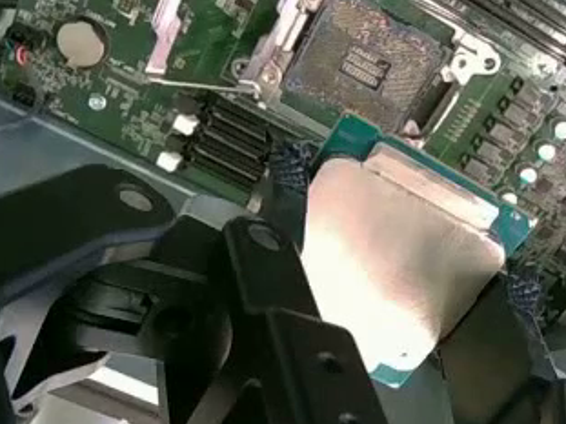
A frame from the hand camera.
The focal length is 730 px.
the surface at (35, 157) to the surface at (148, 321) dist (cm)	23.3
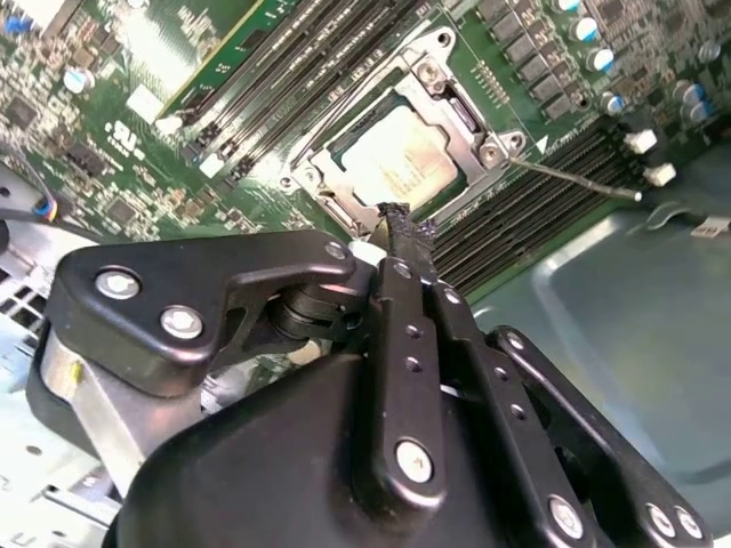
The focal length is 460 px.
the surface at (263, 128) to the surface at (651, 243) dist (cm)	18.2
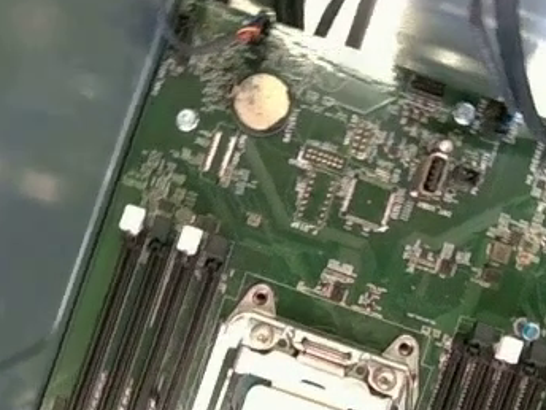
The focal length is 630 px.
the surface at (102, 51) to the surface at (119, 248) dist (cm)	7.5
